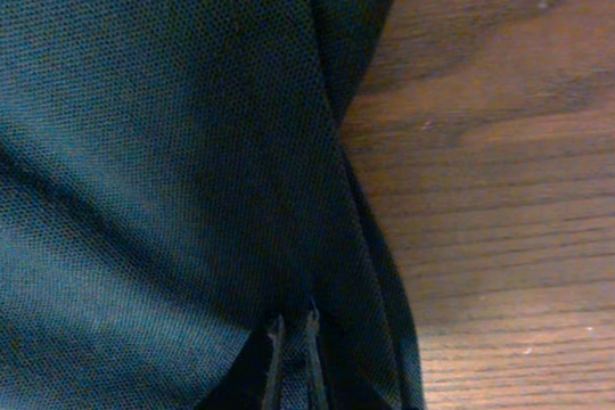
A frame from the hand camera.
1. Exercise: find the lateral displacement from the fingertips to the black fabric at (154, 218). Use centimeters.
3.4 to the left
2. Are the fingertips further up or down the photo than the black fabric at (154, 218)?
down
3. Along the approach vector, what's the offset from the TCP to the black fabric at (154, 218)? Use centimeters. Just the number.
0.8
